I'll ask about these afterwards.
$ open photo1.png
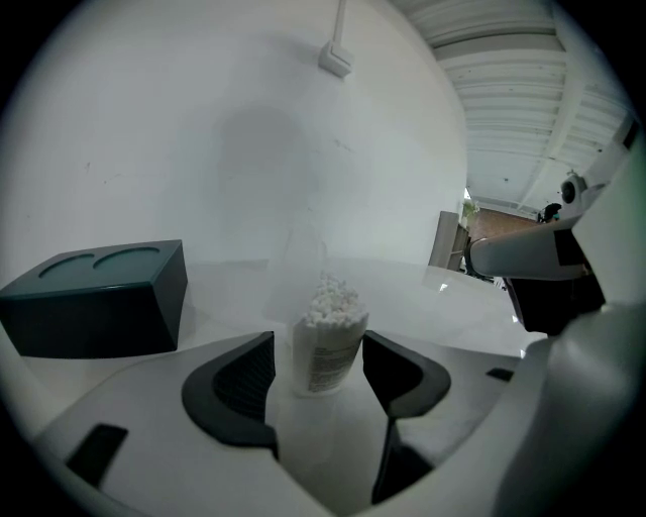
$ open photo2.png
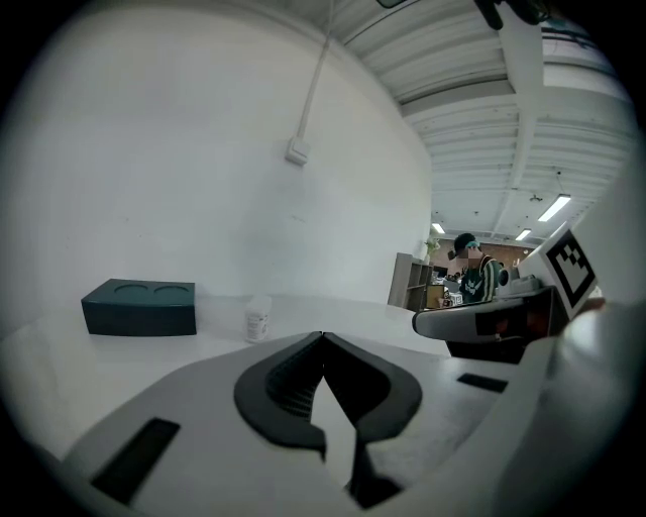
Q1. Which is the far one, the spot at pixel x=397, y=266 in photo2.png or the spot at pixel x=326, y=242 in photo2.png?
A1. the spot at pixel x=397, y=266 in photo2.png

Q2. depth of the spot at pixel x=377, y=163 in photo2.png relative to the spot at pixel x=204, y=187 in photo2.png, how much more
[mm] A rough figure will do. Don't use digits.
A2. four hundred ninety-five millimetres

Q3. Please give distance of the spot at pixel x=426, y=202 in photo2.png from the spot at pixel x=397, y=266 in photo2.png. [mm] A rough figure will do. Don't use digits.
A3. one thousand ninety-two millimetres

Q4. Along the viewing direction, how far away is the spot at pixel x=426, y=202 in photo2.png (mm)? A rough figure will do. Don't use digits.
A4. one thousand five hundred eighty-eight millimetres

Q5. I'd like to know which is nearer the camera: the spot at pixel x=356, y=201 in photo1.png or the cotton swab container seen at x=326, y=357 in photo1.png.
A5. the cotton swab container seen at x=326, y=357 in photo1.png

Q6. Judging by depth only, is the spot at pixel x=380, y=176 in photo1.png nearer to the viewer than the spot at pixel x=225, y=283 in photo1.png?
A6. no

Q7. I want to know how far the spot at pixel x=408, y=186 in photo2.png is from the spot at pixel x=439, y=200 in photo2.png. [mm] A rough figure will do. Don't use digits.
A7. two thousand six hundred eighty-five millimetres

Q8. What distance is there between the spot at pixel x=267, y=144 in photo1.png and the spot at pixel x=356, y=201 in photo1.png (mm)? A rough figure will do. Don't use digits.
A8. two hundred eighty-four millimetres

